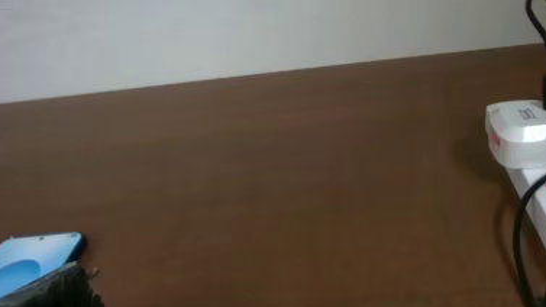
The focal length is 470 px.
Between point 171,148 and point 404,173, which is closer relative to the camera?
point 404,173

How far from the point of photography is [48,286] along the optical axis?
8.7cm

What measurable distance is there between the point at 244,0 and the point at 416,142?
28.7 centimetres

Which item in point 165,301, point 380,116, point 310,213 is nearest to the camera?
point 165,301

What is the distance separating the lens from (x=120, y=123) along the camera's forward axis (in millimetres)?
574

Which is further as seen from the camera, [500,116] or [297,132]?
[297,132]

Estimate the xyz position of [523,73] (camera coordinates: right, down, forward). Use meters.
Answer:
(0.288, -0.092, 0.507)

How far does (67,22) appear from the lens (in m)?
0.618

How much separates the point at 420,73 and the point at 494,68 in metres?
0.086

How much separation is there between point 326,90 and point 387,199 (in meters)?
0.214

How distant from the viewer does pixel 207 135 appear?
1.692 feet

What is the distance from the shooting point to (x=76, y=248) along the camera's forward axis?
383mm

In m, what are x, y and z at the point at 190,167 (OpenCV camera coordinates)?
(-0.078, 0.013, 0.469)

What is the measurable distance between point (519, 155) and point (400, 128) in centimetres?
14.2

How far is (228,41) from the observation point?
60.9cm

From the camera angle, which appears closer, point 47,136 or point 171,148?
point 171,148

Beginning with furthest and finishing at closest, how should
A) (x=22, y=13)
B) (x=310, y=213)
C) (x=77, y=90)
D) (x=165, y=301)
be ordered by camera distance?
(x=77, y=90) > (x=22, y=13) > (x=310, y=213) > (x=165, y=301)

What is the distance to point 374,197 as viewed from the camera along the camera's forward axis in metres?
0.379

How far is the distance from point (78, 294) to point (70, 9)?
0.594 metres

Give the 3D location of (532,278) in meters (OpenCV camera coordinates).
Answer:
(0.163, 0.079, 0.286)

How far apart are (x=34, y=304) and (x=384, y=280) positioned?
0.259 metres

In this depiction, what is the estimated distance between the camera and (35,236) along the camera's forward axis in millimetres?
406

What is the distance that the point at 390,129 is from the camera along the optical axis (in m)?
0.459
